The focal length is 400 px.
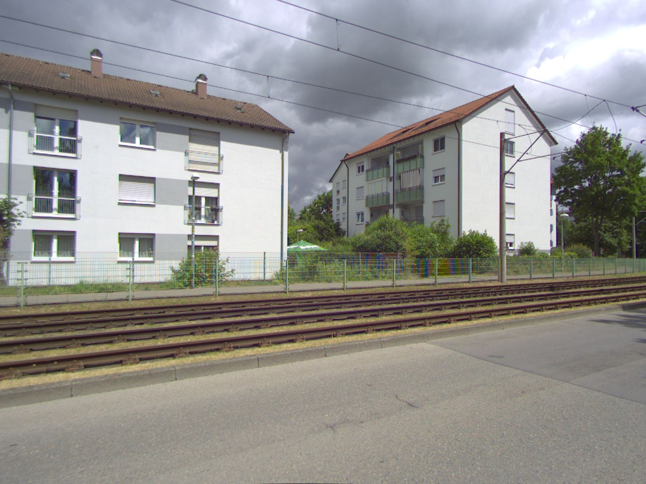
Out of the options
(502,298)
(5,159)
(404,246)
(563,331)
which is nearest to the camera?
(563,331)

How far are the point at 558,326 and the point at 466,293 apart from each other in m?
6.81

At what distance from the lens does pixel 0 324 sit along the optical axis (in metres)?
7.99

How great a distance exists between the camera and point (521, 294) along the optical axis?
45.2ft

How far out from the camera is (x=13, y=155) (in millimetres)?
16936

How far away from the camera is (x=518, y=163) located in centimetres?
3773

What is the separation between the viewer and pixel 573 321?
26.8ft

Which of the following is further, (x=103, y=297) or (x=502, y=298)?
(x=502, y=298)

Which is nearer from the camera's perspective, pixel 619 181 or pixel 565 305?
pixel 565 305

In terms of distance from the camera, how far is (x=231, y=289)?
13.1 m

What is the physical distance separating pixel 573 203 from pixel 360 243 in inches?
1413

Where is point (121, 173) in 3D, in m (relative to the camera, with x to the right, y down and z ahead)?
(-10.01, -3.27, 19.34)

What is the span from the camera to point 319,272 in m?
18.0

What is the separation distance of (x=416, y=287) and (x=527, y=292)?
374 centimetres

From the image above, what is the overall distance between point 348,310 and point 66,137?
2126 centimetres

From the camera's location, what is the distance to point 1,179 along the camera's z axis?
16680mm

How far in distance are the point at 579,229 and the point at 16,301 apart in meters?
58.5

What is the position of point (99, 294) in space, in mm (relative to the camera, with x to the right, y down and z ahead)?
(-6384, 1438, 11109)

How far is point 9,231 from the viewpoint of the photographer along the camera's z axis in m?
14.2

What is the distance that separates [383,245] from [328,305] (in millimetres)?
10742

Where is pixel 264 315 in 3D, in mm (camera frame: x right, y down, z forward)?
(-1423, 1697, 9504)

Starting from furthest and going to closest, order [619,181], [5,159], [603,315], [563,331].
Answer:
[619,181] → [5,159] → [603,315] → [563,331]
